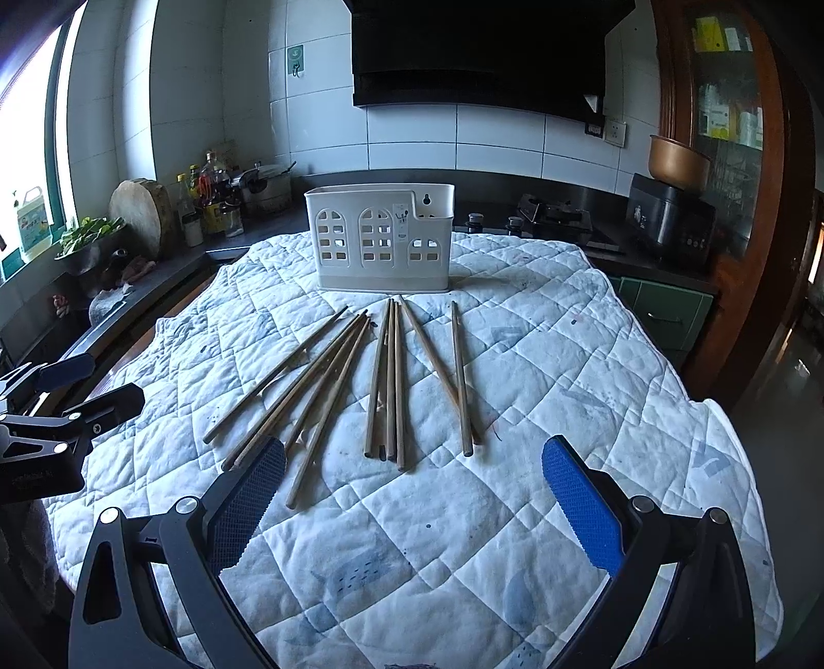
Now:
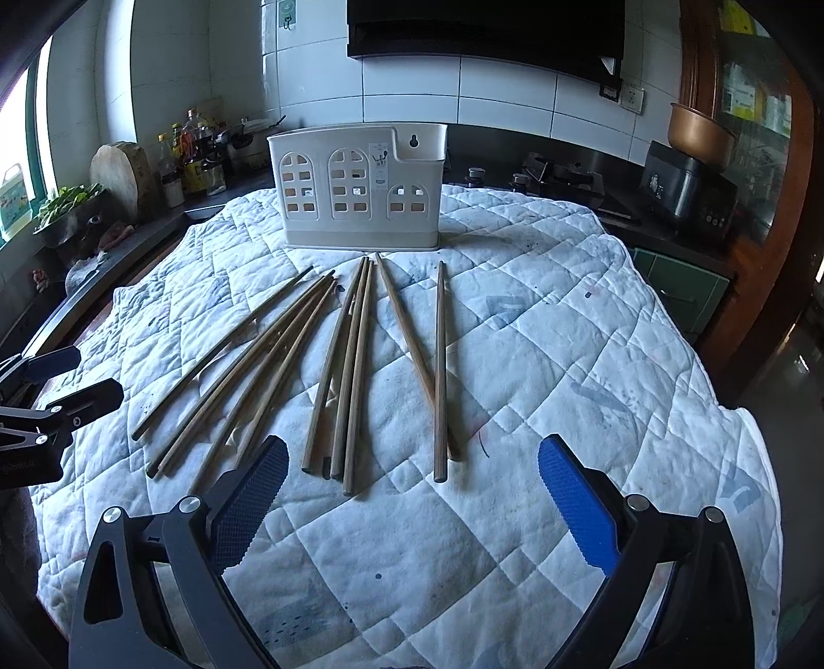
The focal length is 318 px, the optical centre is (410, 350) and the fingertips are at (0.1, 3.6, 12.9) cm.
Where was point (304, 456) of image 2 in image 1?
[365, 445]
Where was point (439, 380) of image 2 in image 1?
[461, 390]
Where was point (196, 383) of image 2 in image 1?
[260, 398]
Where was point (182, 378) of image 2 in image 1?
[246, 394]
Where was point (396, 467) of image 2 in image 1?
[434, 450]
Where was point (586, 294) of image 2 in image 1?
[572, 321]
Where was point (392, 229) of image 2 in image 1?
[411, 275]
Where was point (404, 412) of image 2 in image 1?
[436, 413]
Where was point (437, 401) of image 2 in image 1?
[460, 405]
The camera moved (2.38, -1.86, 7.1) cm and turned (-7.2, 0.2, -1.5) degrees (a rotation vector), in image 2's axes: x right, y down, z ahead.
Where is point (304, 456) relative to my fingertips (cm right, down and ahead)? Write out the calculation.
In image 1: (365, 445)
Lens distortion: too large to triangulate
Estimated depth ≈ 16.4 cm
Right of the camera ≈ -6.0 cm
Down from the camera ≈ 6.0 cm
Offset = (right, down, depth) − fingertips = (-6.0, 6.0, 16.4) − (0.1, 3.6, 12.9) = (-6.1, 2.4, 3.5) cm
Between the fingers? no
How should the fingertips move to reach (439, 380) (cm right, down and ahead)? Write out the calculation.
In image 1: (461, 390)
Lens distortion: small
With the camera's turn undone = (461, 390) rotated by (7.2, -0.2, 1.5) degrees = (459, 351)
Parallax in y = 351 − 380 = -29 px
Pixels from centre = 351 − 350 = 1 px
Depth = (focal length × move down − pixels from centre × move ahead) / parallax = (318 × (-1.86) − 1 × 7.1) / (-29) = (-591.48 − 7.1) / (-29) = -598.58 / (-29) = 20.6 cm
Right of the camera = (x − centre x) × depth / focal length = (439 − 410) × 20.6 / 318 = 1.9 cm
Down from the camera = (y − centre y) × depth / focal length = (380 − 350) × 20.6 / 318 = 1.9 cm
Offset = (right, down, depth) − fingertips = (1.9, 1.9, 20.6) − (0.1, 3.6, 12.9) = (1.8, -1.7, 7.7) cm
Between the fingers? no
